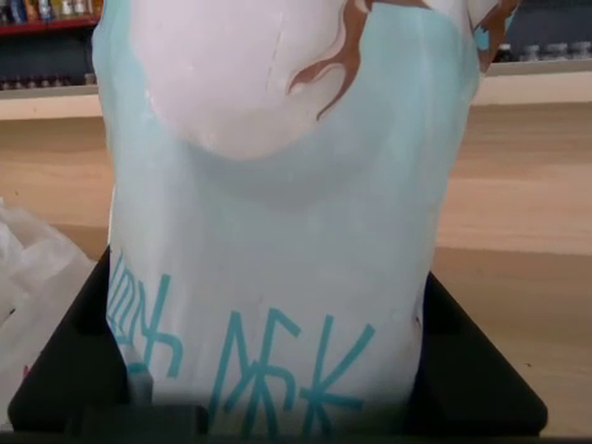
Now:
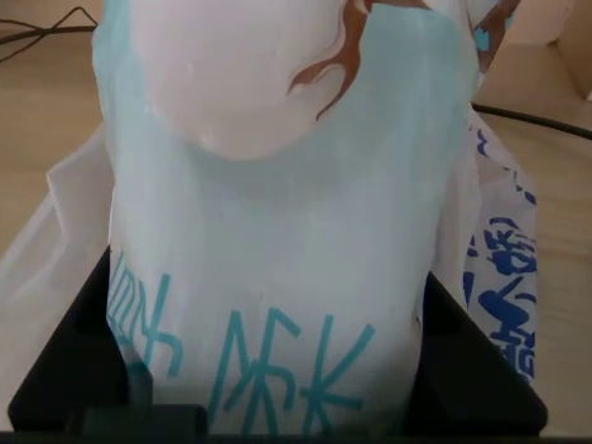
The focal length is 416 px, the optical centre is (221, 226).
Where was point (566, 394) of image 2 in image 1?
out of view
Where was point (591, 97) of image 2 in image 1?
hidden
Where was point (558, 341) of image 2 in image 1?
out of view
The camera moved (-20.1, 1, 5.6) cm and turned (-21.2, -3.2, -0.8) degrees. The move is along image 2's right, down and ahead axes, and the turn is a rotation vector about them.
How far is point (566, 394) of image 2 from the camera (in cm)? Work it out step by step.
Same point in image 1: out of view, so can't triangulate
Estimated depth ≈ 19.9 cm
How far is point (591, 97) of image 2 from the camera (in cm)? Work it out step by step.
Same point in image 1: hidden, so can't triangulate
Estimated depth ≈ 33.8 cm
